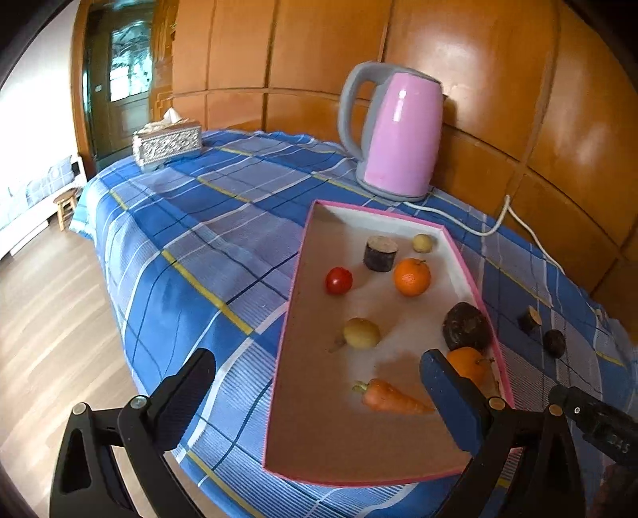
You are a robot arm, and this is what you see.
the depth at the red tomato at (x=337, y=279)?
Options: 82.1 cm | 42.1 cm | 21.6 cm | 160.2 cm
21.6 cm
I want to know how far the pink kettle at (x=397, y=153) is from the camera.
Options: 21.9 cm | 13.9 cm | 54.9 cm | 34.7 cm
34.7 cm
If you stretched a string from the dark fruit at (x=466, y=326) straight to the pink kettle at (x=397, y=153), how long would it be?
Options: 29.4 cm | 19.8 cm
29.4 cm
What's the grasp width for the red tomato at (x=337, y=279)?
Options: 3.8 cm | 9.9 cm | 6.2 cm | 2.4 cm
2.4 cm
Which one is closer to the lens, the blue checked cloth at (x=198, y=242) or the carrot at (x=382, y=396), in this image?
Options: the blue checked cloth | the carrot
the carrot
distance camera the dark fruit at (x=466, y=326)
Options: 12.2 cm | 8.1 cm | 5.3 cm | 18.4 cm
18.4 cm
